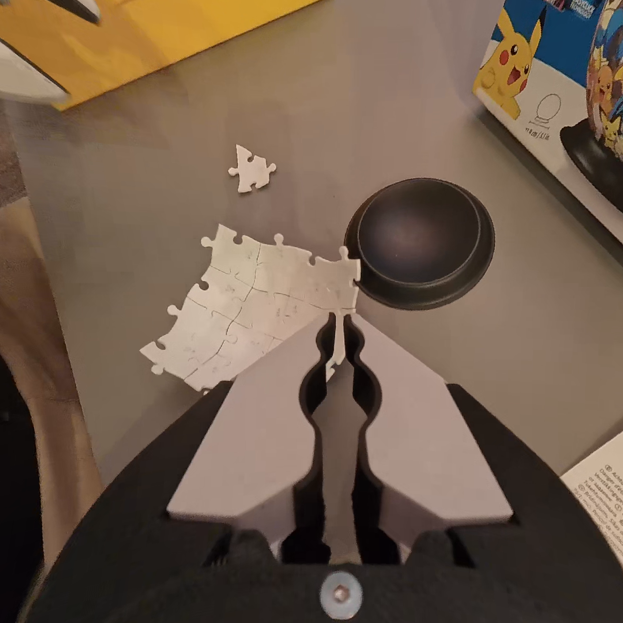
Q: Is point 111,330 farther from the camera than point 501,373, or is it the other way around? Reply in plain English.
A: Point 111,330 is further away.
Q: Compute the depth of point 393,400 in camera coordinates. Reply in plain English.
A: Maybe 3.4 inches.
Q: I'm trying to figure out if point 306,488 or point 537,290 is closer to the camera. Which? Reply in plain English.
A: Going with point 306,488.
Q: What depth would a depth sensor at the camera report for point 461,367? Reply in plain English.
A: Roughly 7.4 inches from the viewpoint.
